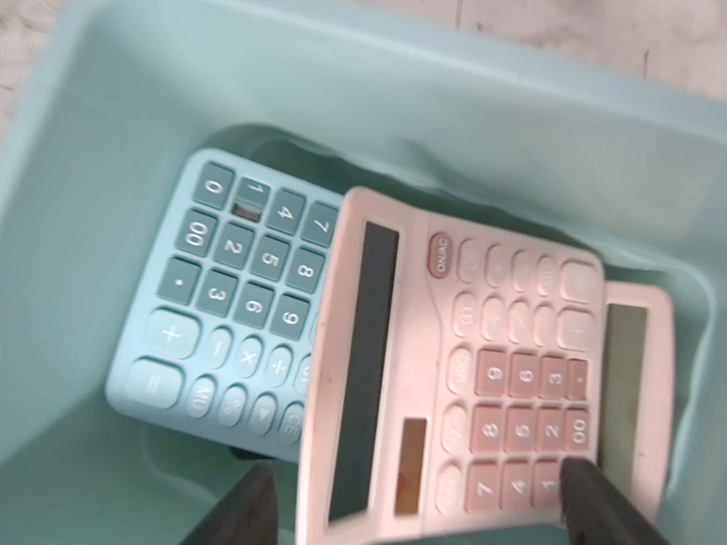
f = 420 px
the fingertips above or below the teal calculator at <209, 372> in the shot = Below
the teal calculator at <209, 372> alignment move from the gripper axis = Left: 8.6cm and down: 3.4cm
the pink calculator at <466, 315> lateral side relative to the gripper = Right
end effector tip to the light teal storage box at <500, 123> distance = 10.3cm
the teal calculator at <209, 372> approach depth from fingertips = 7.5cm
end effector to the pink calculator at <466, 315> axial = 8.1cm
